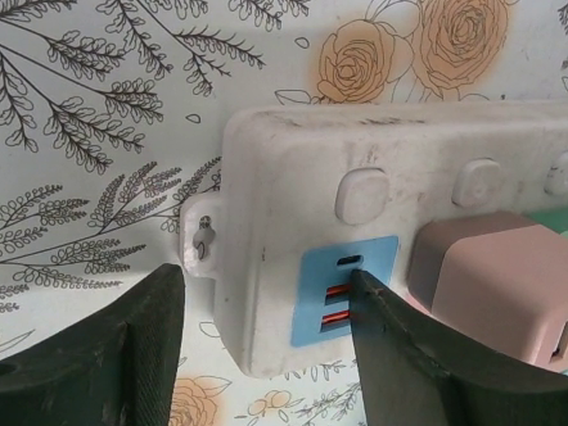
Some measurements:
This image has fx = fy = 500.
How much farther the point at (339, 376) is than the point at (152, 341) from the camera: 10.5 centimeters.
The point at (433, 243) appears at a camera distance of 14.6 centimeters.
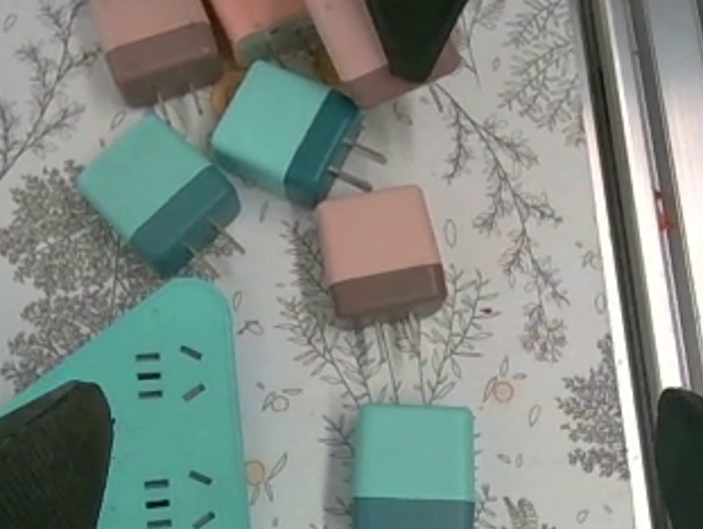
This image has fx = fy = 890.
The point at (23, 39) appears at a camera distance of 36.4 centimeters.
